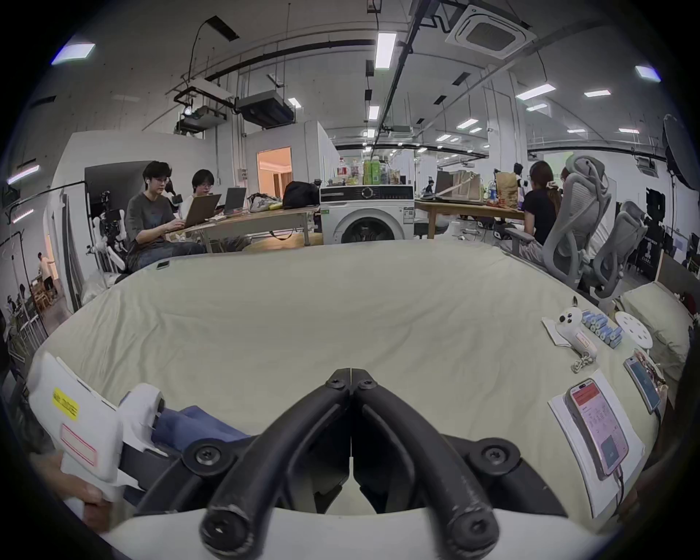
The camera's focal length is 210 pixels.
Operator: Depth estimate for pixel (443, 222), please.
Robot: 194.1 cm
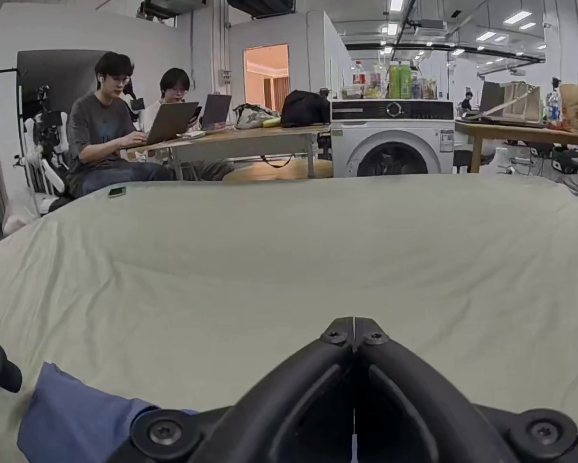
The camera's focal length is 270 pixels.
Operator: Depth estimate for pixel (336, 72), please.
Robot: 611.9 cm
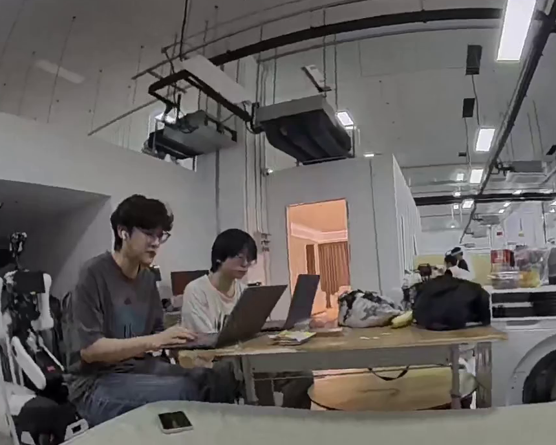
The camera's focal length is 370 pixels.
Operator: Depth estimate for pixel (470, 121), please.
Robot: 751.3 cm
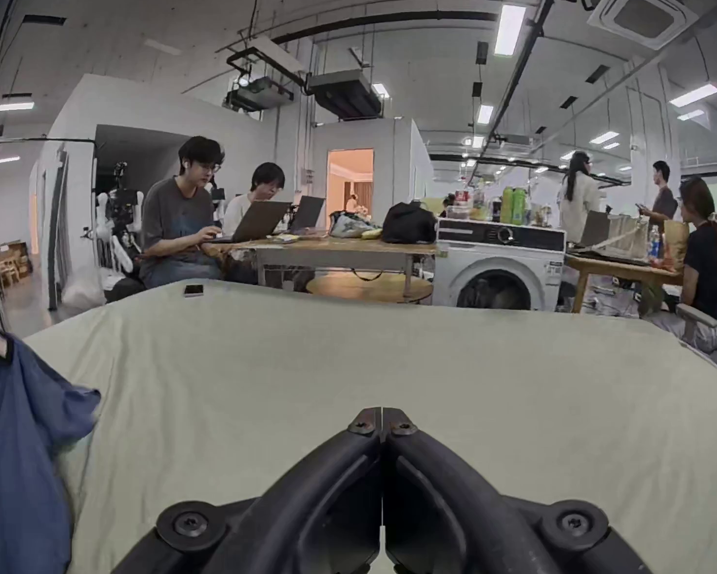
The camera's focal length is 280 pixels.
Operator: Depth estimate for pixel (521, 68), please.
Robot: 312.3 cm
